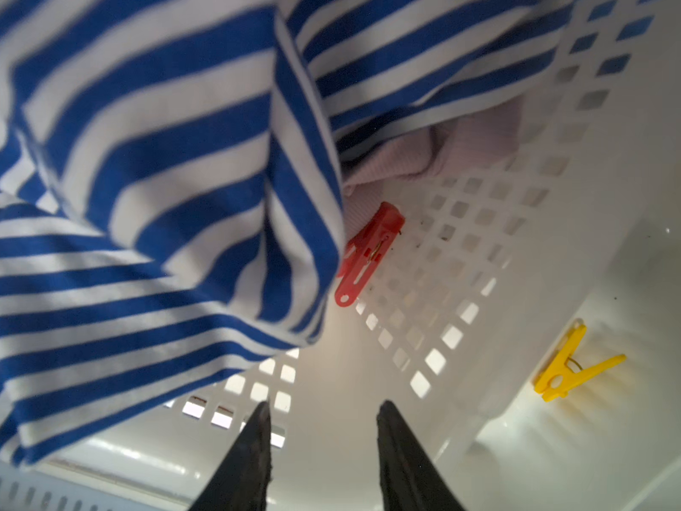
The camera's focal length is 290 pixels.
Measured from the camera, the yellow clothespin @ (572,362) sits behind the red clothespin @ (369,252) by 6.2 cm.
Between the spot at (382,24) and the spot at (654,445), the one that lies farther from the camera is the spot at (654,445).
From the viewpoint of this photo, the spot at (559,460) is 21.3 cm away.
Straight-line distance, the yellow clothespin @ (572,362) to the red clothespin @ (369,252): 17.9 cm.
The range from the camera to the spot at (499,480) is 21.8 cm.
